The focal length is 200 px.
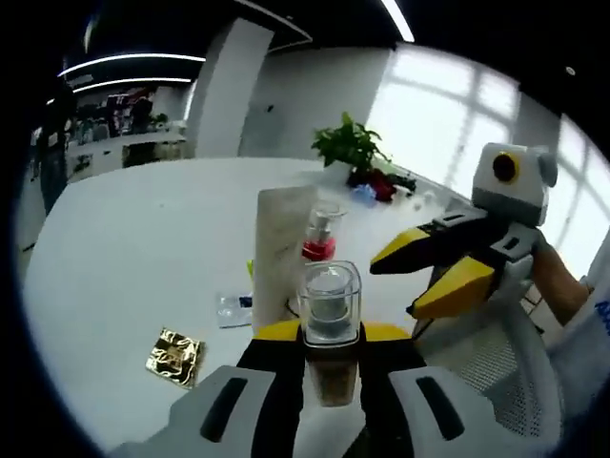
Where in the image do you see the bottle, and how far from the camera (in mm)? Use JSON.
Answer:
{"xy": [329, 321], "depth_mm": 81}

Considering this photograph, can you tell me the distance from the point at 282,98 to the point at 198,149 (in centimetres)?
138.2

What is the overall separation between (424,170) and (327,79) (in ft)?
5.54

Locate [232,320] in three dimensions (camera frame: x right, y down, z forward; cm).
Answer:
(-11.8, 10.8, 22.2)

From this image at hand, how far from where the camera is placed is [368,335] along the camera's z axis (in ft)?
0.28

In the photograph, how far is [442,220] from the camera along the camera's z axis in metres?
0.14

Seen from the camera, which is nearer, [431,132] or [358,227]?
[358,227]

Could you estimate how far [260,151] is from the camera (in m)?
2.83

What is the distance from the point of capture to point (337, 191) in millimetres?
905

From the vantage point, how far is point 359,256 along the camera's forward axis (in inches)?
17.83

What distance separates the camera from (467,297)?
3.15 inches

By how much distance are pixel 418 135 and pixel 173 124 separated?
171.37 inches

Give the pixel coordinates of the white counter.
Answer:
[144, 258]

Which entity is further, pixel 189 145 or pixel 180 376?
pixel 189 145

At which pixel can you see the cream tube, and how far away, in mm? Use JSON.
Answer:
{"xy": [283, 243], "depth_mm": 141}

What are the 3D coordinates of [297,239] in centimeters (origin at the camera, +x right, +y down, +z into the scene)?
(-2.1, 0.3, 15.4)

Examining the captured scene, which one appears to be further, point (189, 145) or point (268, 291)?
point (189, 145)

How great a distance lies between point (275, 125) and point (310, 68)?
1005mm

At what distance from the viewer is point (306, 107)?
90.72 inches

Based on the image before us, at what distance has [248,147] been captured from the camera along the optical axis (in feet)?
9.54
